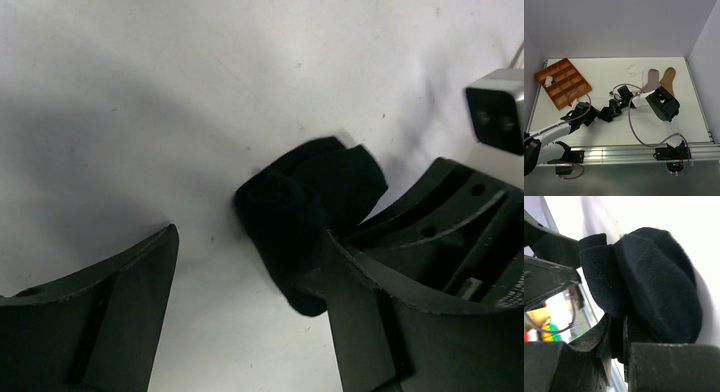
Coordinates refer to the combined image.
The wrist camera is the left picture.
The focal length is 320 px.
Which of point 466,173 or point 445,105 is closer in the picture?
point 466,173

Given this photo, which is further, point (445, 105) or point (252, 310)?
point (445, 105)

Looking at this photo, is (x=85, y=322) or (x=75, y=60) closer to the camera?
(x=85, y=322)

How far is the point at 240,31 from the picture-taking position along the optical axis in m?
0.134

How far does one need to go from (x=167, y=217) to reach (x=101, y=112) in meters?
0.054

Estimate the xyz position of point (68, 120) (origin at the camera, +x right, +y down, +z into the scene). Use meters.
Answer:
(-0.067, -0.027, 0.110)

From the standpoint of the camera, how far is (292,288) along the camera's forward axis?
0.624ft

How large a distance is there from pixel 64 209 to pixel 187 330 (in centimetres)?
10.1

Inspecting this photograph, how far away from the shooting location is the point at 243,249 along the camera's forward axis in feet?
0.610

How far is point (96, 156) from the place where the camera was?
0.395 feet

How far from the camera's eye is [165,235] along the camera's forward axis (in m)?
0.131

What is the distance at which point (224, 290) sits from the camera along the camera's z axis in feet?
0.625

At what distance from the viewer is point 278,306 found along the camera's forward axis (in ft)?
0.752

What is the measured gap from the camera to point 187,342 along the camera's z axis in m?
0.188

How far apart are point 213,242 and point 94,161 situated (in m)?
0.074

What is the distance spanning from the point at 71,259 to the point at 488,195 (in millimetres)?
197

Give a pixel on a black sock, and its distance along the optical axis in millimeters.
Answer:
[298,216], 168 millimeters

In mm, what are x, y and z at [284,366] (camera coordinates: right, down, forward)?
(20, 144, 270)
